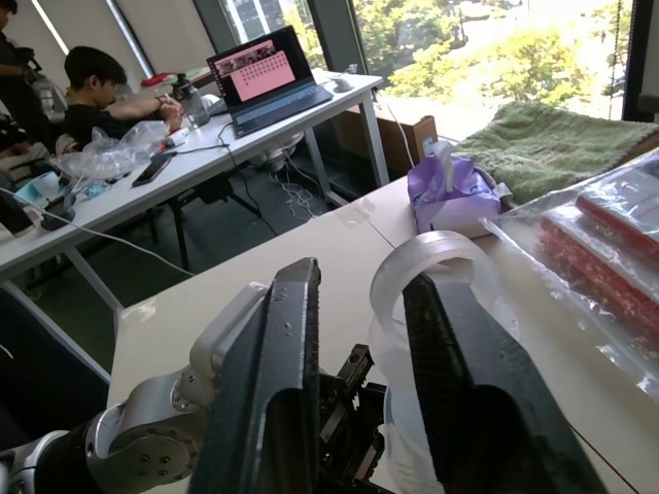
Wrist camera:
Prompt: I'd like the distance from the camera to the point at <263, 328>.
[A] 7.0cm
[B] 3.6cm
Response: [A]

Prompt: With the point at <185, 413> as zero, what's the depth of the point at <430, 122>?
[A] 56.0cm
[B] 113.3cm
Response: [B]

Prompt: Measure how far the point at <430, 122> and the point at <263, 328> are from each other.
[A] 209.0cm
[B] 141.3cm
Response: [B]

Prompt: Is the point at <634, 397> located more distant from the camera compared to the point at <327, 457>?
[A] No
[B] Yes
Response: [B]

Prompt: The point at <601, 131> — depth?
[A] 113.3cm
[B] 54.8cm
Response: [B]

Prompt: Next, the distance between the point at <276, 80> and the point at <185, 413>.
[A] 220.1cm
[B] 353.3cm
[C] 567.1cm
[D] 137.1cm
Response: [D]

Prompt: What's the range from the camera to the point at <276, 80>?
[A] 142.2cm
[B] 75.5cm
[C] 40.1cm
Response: [A]

